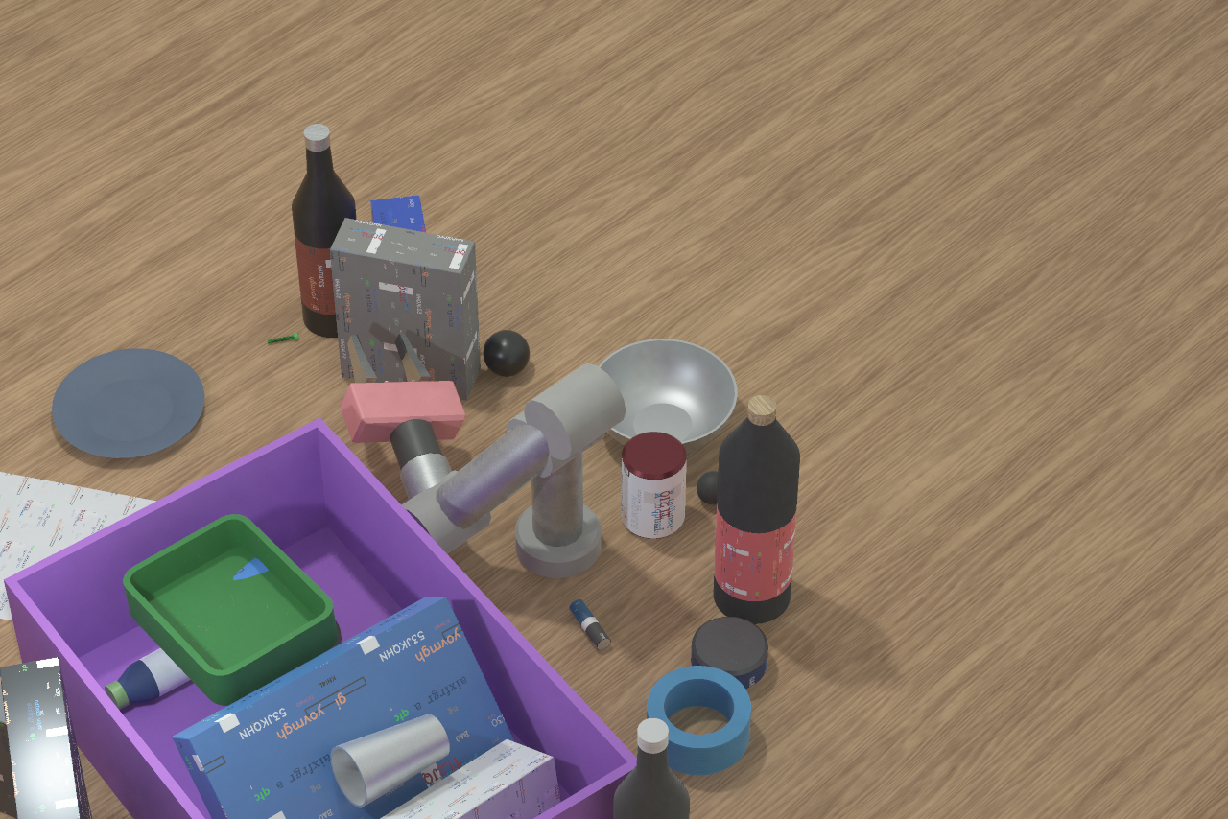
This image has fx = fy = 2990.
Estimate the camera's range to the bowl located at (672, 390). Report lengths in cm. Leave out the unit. 360
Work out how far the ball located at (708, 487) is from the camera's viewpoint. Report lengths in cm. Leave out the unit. 346
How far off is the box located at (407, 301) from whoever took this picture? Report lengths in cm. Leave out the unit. 351
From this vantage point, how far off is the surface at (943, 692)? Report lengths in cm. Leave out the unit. 330
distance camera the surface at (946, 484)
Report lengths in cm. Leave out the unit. 351
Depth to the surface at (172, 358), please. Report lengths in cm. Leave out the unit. 363
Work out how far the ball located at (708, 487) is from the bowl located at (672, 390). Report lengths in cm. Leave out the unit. 19
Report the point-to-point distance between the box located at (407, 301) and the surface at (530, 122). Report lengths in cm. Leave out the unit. 53
